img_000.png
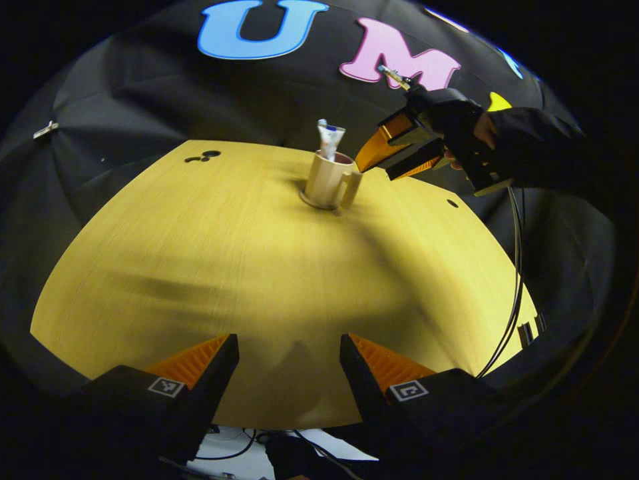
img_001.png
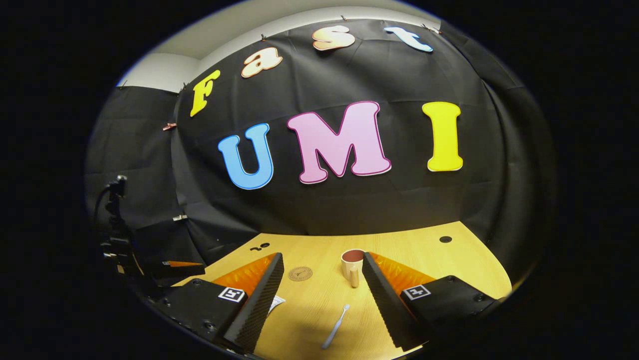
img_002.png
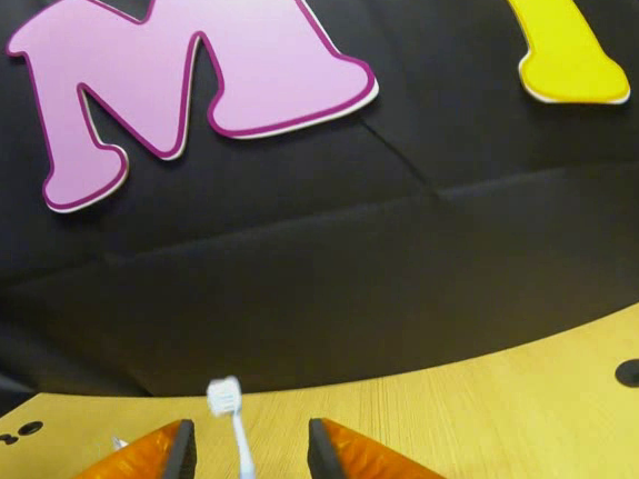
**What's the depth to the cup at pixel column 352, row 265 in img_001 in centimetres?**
~37.7 cm

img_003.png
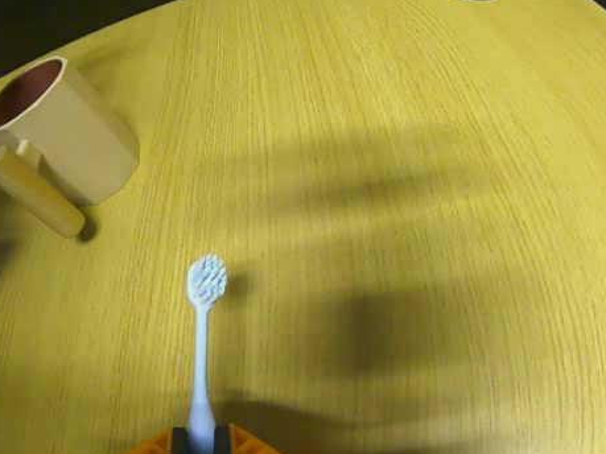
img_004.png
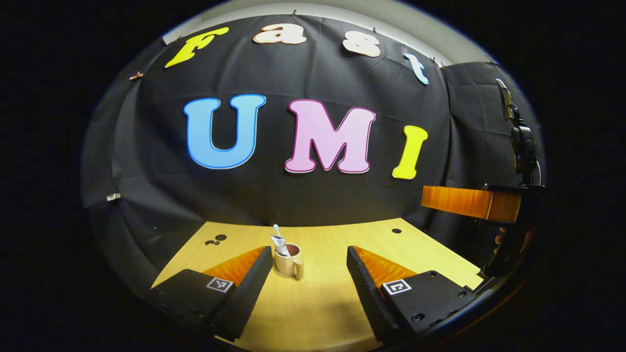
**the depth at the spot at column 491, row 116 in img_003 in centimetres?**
~25.0 cm

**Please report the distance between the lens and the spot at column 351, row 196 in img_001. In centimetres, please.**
~60.9 cm

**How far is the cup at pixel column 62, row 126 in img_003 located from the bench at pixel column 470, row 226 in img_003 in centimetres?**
~25.2 cm

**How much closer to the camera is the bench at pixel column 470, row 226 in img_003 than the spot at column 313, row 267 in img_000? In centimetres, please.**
8.4 cm

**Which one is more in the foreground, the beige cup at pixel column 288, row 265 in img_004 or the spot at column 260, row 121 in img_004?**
The beige cup at pixel column 288, row 265 in img_004

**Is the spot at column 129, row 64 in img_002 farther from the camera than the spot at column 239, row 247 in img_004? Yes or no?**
No

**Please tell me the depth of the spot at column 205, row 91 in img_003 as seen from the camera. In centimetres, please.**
~32.6 cm

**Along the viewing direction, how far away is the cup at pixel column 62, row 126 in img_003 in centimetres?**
~23.3 cm

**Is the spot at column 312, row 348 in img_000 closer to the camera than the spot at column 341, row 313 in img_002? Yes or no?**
Yes

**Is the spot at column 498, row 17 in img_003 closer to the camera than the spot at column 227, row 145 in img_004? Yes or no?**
Yes

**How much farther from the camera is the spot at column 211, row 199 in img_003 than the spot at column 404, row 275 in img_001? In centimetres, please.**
17.8 cm

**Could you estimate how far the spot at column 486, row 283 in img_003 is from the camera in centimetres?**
~20.0 cm

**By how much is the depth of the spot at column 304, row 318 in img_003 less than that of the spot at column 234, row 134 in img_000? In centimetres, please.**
35.8 cm

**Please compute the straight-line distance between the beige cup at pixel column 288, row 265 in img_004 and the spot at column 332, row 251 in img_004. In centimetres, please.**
~21.6 cm

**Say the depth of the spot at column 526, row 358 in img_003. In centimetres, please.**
~17.7 cm

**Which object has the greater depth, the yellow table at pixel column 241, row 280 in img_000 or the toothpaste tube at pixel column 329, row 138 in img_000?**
The toothpaste tube

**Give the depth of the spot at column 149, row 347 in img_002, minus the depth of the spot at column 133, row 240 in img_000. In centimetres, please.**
14.6 cm

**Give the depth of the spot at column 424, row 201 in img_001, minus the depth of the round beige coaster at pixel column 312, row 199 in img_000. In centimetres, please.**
13.1 cm

